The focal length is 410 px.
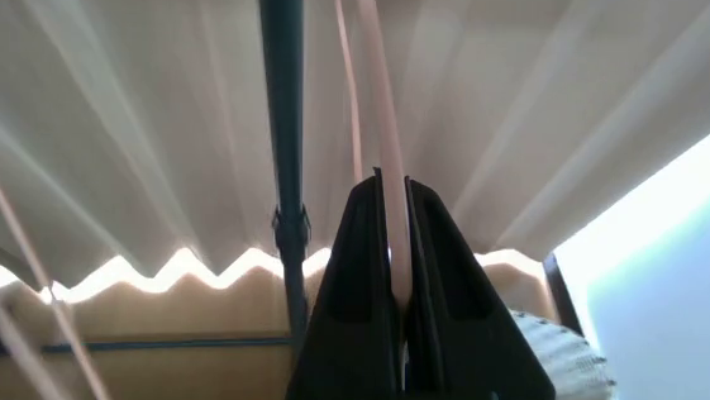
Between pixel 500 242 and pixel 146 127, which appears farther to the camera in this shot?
pixel 500 242

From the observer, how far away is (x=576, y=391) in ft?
2.205

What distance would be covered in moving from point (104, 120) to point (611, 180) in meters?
0.930

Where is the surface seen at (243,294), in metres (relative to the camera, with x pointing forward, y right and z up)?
(1.047, -0.279, -0.240)

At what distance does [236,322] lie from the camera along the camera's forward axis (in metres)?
1.016

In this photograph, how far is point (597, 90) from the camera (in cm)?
67.8

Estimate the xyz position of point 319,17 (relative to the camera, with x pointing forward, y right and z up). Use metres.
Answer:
(0.501, -0.041, 0.220)

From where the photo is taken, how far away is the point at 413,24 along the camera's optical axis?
55.0 centimetres

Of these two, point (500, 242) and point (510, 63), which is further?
point (500, 242)

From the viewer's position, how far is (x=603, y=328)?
93.0cm

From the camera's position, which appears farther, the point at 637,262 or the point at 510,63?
the point at 637,262

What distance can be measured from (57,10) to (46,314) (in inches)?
31.61

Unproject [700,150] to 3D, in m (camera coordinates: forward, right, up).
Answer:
(0.708, 0.609, 0.088)

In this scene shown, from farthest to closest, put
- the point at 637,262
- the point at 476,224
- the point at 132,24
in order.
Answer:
the point at 476,224, the point at 637,262, the point at 132,24

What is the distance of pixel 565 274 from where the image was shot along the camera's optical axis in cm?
105.4

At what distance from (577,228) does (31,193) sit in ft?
3.774

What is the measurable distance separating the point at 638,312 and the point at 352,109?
73.2 centimetres

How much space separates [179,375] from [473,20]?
0.944m

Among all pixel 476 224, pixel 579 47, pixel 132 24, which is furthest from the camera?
pixel 476 224

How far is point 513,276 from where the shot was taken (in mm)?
1171

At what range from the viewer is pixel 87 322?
0.969 meters

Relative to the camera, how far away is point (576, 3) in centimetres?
56.0

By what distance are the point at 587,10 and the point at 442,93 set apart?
0.229 m
